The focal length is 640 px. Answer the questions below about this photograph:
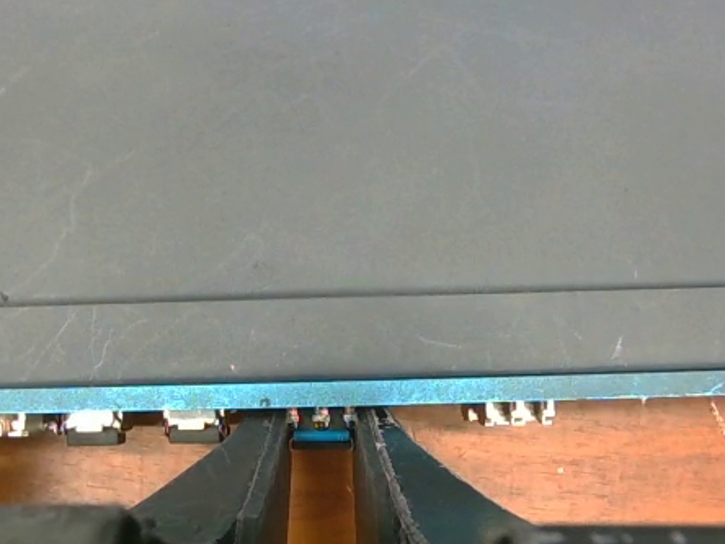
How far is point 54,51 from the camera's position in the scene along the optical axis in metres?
0.133

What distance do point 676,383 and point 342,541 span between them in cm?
8.4

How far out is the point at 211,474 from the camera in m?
0.090

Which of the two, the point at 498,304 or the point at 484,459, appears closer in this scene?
the point at 498,304

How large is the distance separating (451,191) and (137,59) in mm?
70

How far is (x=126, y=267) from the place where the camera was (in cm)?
12.3

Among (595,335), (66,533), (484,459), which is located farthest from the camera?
(484,459)

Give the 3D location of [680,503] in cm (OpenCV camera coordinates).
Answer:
(7.9, 5.8, 15.8)

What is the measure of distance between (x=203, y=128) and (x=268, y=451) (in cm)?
6.8

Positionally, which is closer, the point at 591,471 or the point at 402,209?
the point at 402,209

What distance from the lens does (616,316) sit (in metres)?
0.126

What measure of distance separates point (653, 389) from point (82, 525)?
11.5cm

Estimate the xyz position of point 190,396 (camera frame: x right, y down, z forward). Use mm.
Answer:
(-33, 23, 119)

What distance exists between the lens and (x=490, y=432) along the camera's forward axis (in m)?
0.160

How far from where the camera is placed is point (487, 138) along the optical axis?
0.441ft

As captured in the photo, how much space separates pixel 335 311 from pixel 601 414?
0.081m

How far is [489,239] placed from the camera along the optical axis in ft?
0.424

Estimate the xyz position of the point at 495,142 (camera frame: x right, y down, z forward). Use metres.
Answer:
(0.027, -0.026, 0.134)

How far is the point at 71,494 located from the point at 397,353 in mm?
94

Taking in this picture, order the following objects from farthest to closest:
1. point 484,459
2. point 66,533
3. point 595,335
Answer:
point 484,459 > point 595,335 > point 66,533

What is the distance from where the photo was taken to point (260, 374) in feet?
0.394

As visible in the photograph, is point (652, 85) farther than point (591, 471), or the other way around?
point (591, 471)

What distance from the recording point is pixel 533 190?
0.433 ft
